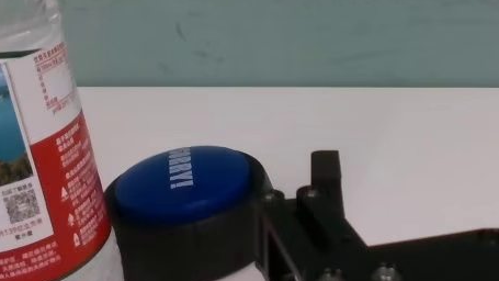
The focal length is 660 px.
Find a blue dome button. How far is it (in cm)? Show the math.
Pixel: (180, 186)
Edges: (115, 197), (250, 174)
Size in pixels = √((250 - 115)² + (197 - 174)²) = 137 px
Actual size ≈ 6.3 cm
Depth = focal length · actual size / size in pixels = 660 · 6.3 / 137 = 30.4 cm
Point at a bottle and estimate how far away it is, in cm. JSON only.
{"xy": [31, 250], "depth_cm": 23.7}
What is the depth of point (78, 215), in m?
0.249
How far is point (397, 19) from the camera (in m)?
0.490
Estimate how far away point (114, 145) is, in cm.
45.8
